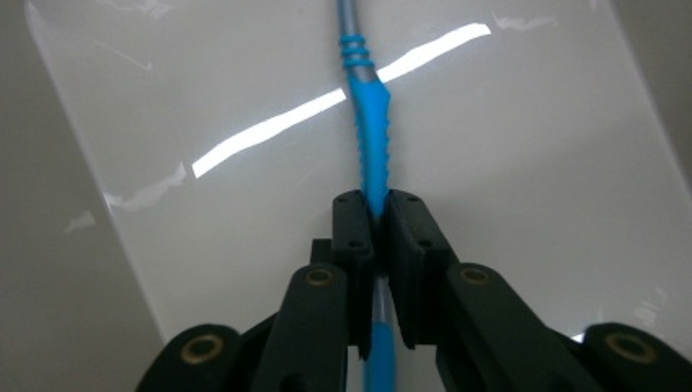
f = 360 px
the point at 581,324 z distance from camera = 0.111 m
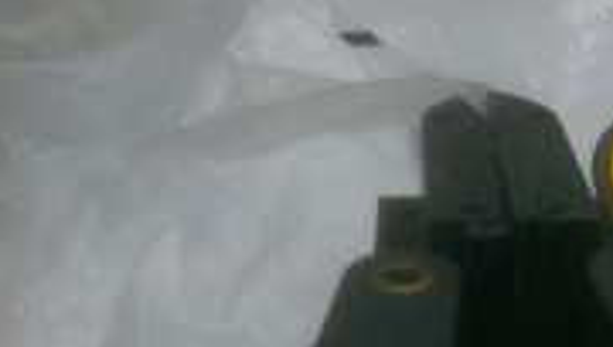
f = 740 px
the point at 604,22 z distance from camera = 0.267 m
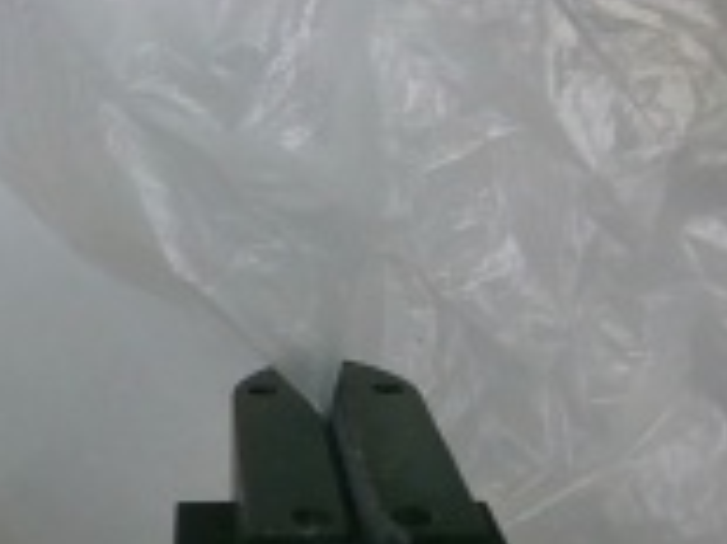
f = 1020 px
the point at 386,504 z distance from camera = 0.084 m
